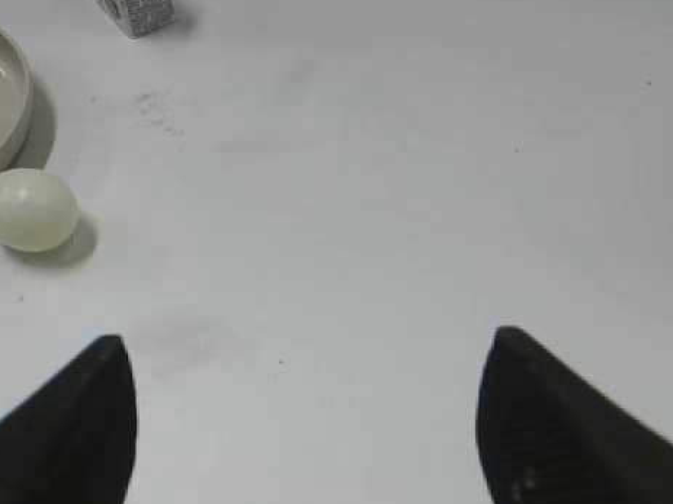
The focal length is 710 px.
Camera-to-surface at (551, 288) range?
About 363 millimetres from the camera.
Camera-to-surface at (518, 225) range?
About 386 millimetres from the camera.
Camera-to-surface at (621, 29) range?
About 487 millimetres from the camera.
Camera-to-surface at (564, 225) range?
About 386 millimetres from the camera.
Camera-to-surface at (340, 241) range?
About 383 millimetres from the camera.
